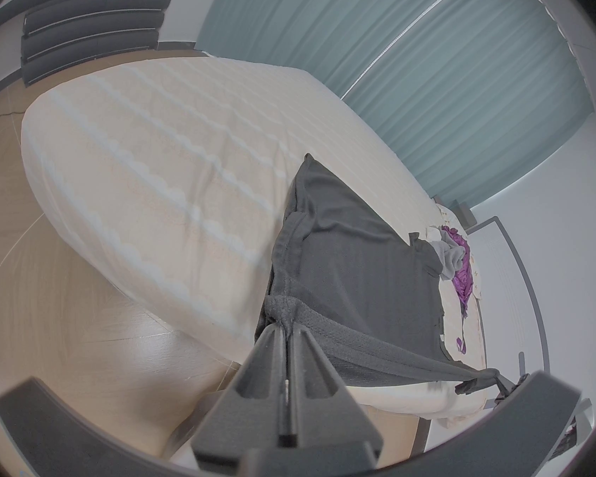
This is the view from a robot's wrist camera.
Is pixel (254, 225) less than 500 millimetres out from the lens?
yes
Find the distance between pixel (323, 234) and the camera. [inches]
11.4 inches
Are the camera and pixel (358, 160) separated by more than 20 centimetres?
yes
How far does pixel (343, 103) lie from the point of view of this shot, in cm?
106.7 centimetres
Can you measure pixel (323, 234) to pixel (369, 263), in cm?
11.6 centimetres
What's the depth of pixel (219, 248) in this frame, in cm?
18.4 centimetres
